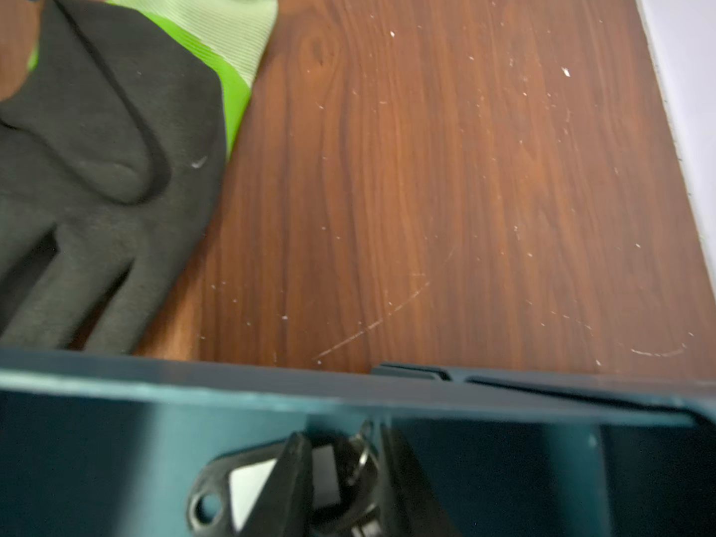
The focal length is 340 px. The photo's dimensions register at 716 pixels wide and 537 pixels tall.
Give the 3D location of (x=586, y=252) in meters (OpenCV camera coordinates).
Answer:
(0.207, -0.014, 0.326)

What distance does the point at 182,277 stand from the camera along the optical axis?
0.173 m

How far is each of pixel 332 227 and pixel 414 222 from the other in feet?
0.216

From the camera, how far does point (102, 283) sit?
0.143 meters

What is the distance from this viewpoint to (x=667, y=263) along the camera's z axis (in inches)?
14.33

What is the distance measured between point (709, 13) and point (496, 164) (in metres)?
0.288

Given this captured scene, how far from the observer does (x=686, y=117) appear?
379mm

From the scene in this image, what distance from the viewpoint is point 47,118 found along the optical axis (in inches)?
5.59

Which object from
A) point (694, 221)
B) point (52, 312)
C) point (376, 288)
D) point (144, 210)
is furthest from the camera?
point (694, 221)

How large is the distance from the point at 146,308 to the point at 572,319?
31.4 centimetres

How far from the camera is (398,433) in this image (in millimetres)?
91

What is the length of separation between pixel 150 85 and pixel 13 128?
64 millimetres

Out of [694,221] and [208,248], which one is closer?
[208,248]

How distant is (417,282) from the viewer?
0.782 ft

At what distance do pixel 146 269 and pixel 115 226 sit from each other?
0.023m

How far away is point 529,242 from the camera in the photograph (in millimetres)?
296

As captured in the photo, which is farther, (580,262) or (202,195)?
(580,262)

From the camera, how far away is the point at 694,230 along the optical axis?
15.08 inches

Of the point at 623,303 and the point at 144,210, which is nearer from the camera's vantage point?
the point at 144,210

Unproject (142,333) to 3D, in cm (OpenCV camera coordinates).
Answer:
(-10.6, 3.0, 15.7)

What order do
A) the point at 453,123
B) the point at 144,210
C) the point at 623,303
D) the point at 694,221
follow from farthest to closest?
1. the point at 694,221
2. the point at 623,303
3. the point at 453,123
4. the point at 144,210

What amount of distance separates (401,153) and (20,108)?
0.224 m

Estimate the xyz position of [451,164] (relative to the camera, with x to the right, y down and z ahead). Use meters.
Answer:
(0.075, -0.079, 0.278)
